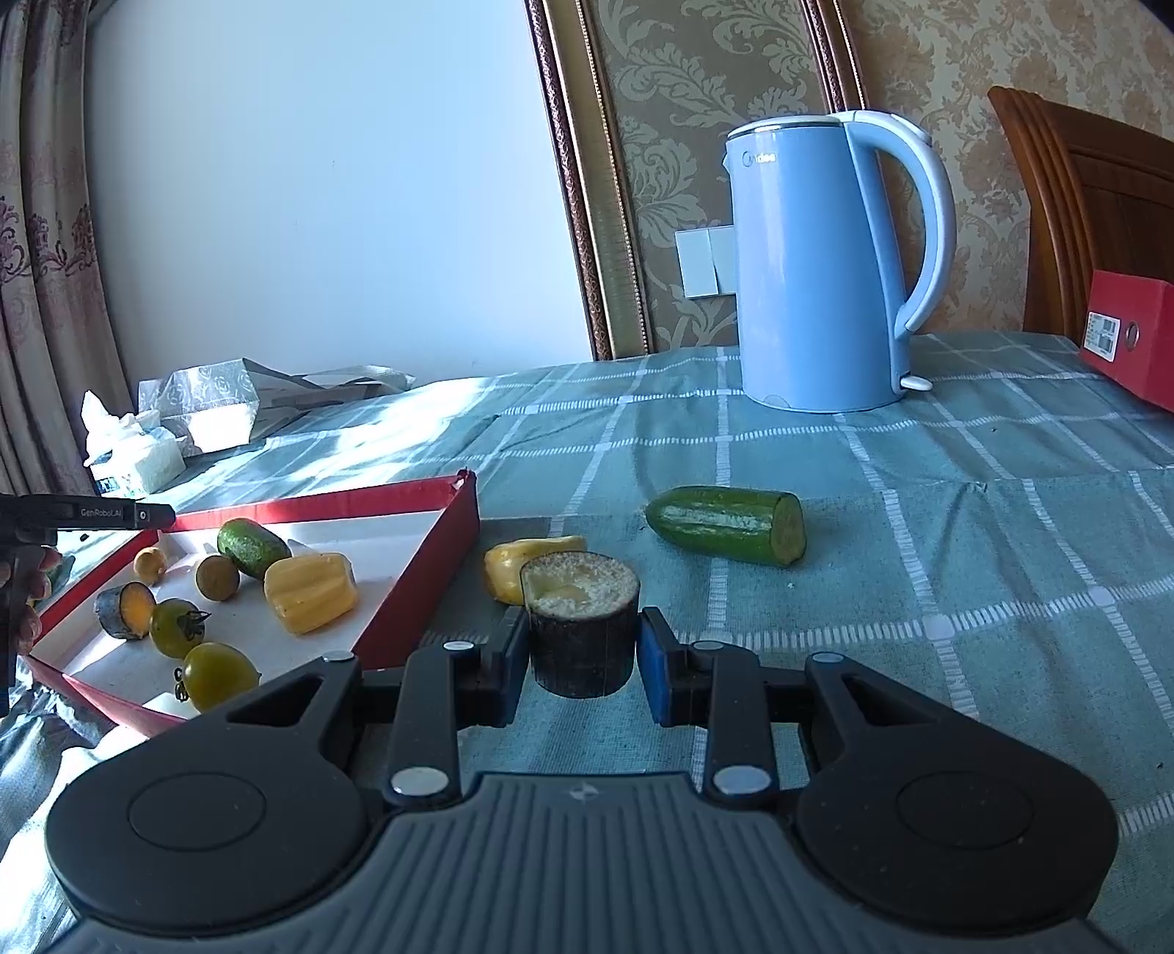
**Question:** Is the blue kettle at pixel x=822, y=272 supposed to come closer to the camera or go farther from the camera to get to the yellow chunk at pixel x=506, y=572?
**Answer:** Closer.

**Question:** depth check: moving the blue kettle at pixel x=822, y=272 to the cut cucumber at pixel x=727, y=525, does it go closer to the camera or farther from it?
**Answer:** Closer.

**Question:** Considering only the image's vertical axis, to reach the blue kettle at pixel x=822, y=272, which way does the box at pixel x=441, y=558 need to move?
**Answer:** Up.

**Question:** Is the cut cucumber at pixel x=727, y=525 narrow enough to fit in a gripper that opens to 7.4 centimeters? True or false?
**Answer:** True.

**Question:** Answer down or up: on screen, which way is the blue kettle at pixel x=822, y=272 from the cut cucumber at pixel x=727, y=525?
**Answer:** Up.

